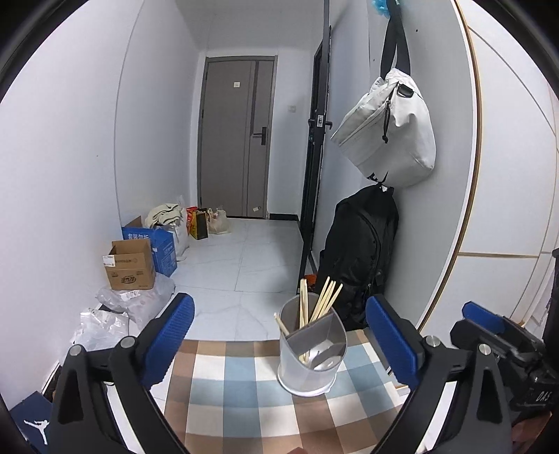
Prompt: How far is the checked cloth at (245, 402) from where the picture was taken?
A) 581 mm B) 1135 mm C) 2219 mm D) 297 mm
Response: D

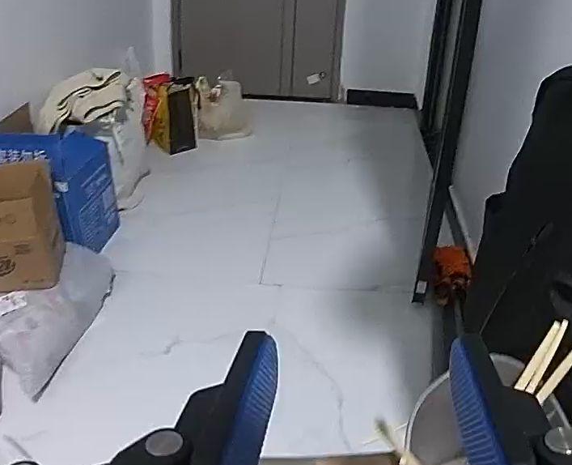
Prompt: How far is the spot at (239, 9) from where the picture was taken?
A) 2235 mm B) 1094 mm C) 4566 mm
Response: A

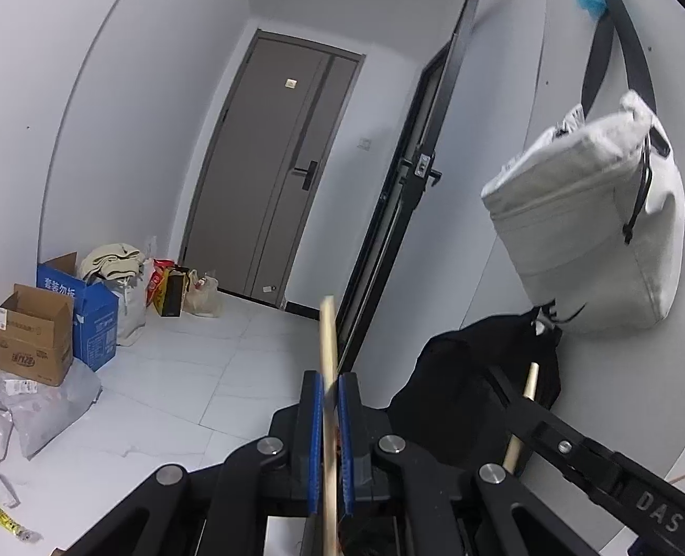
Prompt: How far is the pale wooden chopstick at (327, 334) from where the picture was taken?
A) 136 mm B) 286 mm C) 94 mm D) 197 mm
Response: A

